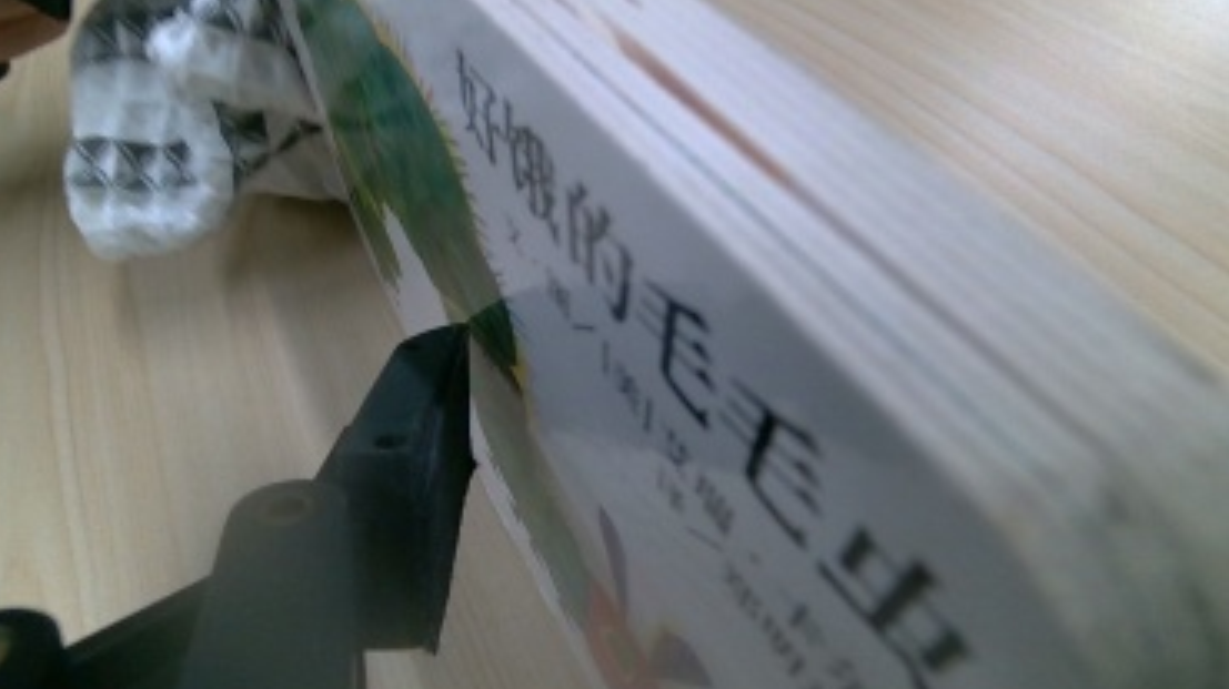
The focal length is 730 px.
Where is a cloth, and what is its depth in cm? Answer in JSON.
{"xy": [198, 121], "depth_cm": 18.8}
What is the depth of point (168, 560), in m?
0.16
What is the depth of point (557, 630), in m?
0.14
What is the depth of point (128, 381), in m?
0.20
